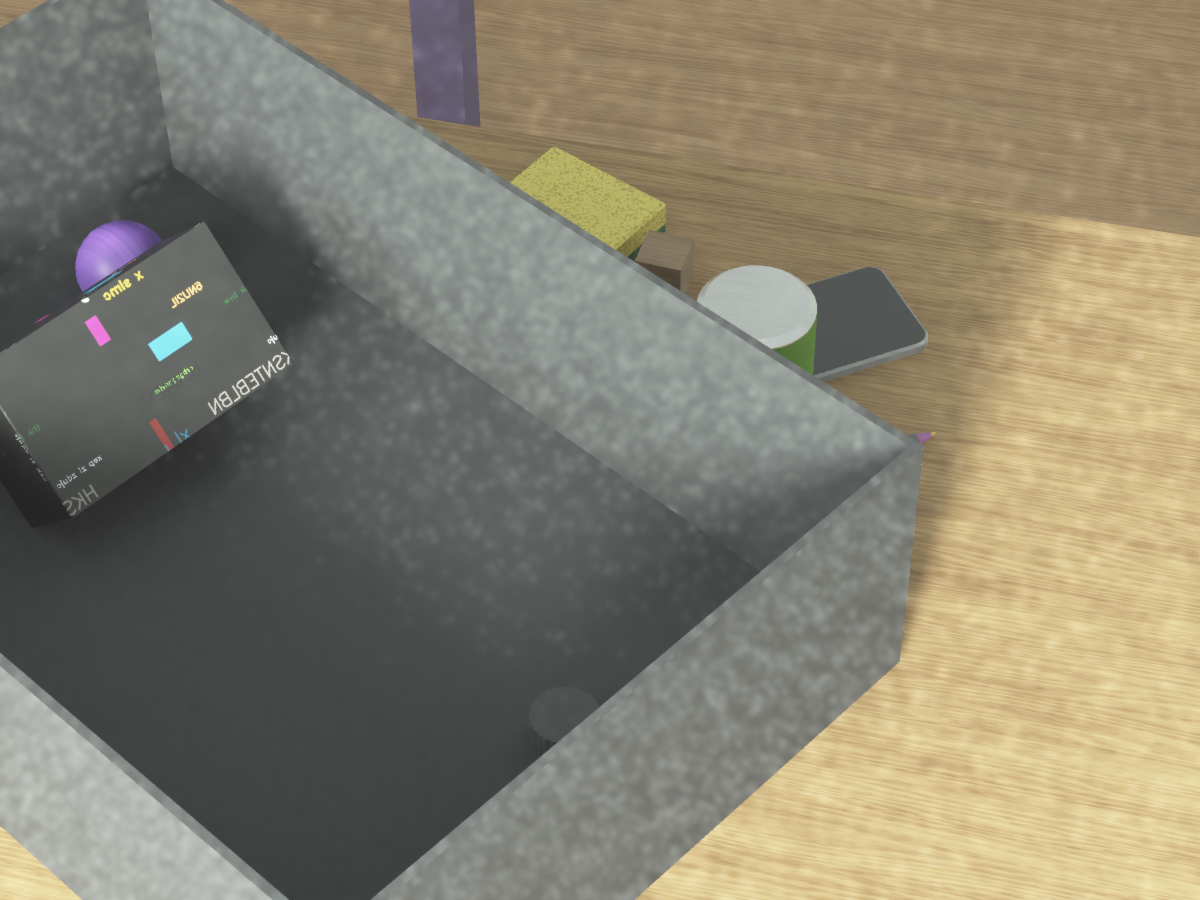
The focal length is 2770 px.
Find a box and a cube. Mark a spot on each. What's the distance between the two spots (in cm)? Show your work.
Box: pixel (128, 374), depth ≈ 153.4 cm
Cube: pixel (668, 258), depth ≈ 167.2 cm
Gap across the image ≈ 31.1 cm
Depth gap = 167.2 - 153.4 = 13.8 cm
Straight-line distance = √(gap across the image² + depth gap²) = √(31.1² + 13.8²) = 34.0 cm
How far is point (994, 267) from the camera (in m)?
1.707
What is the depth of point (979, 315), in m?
1.678
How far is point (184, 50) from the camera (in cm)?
167.7
